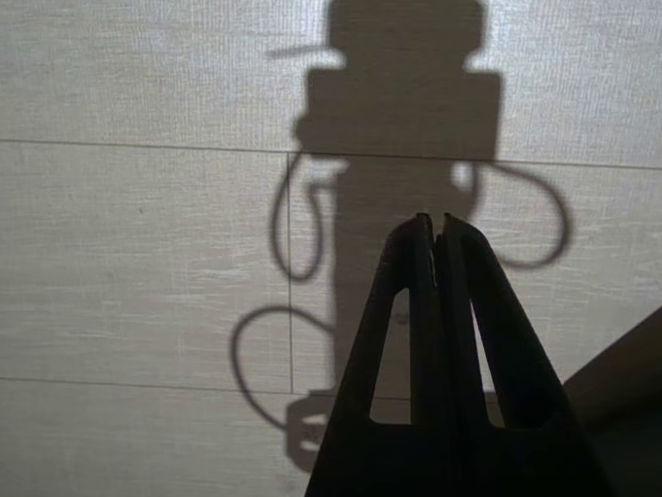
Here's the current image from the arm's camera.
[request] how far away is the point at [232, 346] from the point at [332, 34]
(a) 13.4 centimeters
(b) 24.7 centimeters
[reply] b
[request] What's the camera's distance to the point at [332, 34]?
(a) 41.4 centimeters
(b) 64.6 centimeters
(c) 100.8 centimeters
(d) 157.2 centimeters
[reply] a
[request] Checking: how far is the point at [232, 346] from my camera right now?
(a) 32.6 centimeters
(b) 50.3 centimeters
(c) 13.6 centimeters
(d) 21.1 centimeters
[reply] b
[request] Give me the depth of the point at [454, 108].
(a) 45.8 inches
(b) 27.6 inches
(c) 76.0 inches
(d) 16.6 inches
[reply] d
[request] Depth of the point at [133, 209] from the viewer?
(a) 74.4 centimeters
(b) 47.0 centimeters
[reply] b
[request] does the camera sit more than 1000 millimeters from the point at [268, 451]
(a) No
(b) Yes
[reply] a
